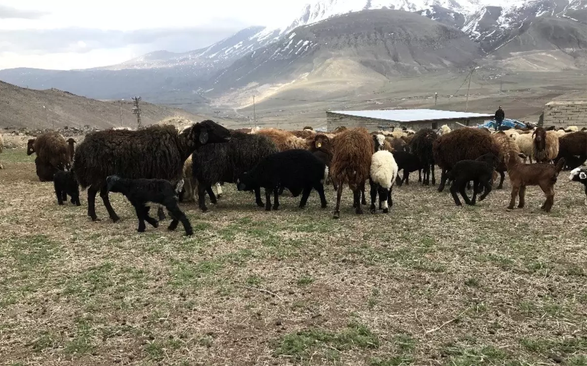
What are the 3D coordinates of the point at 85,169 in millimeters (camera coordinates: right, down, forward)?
(-4357, -277, 9503)

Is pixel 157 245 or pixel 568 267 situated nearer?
pixel 568 267

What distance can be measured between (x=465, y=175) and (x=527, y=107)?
245ft

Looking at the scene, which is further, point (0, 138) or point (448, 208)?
point (0, 138)

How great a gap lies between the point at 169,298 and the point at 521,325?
13.8 feet

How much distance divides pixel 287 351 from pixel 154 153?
637cm

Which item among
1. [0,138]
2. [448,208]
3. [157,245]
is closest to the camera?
[157,245]

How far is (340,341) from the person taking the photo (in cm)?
481

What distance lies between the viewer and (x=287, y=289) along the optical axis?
6.13 meters

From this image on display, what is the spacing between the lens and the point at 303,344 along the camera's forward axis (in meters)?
4.73

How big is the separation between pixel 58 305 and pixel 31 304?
0.36m

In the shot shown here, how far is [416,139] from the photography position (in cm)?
1440

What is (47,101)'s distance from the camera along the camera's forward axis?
2897 inches

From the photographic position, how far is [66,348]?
15.6 ft

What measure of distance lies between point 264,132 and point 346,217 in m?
5.85

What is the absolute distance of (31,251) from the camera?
25.6 ft

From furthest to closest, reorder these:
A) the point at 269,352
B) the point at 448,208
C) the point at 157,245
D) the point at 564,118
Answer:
the point at 564,118 → the point at 448,208 → the point at 157,245 → the point at 269,352

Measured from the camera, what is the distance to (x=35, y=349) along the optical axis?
4.75 metres

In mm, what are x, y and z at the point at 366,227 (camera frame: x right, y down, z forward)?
(1454, 891, 9072)

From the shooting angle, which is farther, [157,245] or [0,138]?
[0,138]

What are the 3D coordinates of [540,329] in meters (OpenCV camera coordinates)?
(2.70, 1.60, 4.96)

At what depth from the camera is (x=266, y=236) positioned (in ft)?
27.8

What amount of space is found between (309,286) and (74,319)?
9.68 feet
